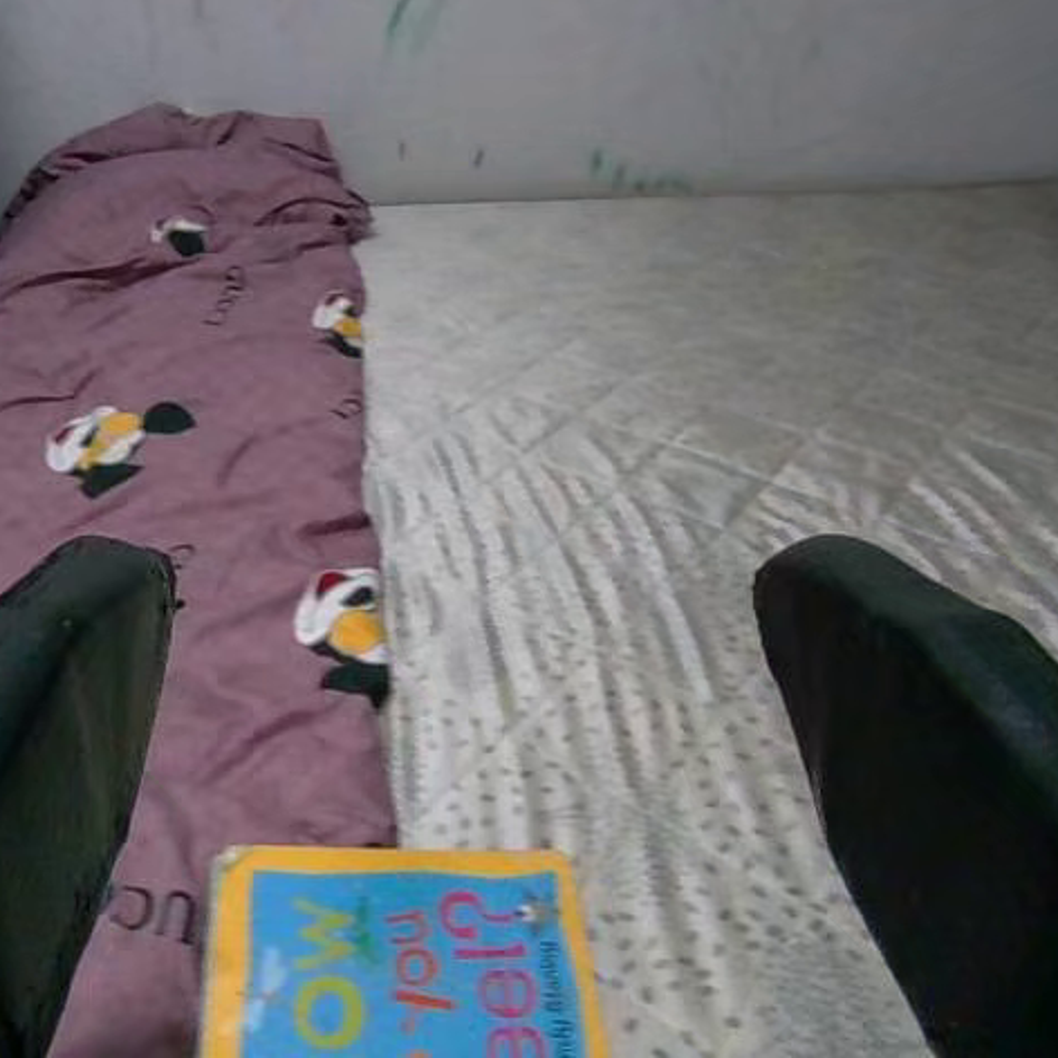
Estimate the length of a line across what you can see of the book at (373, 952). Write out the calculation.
Real size ≈ 18.1 cm
Endpoints: (209, 952), (588, 952)
Size in pixels = 588 − 209 = 379 px
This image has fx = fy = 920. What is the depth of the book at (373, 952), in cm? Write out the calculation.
Depth = focal length × real size / size in pixels = 920 × 18.1 / 379 = 43.9 cm
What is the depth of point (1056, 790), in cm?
6.1
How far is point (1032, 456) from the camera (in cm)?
82.3
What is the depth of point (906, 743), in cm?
7.6
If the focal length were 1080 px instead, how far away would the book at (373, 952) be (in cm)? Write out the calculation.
Depth = focal length × real size / size in pixels = 1080 × 18.1 / 379 = 51.6 cm
